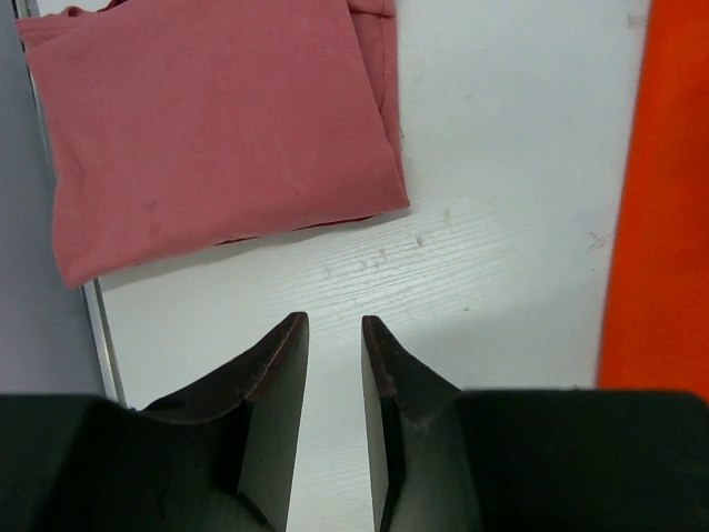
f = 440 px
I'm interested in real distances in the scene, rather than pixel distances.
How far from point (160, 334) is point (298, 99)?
22.4cm

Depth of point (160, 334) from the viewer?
36.5cm

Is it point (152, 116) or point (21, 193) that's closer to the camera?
Point (152, 116)

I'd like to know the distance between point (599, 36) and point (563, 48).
2.6cm

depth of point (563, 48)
33.2cm

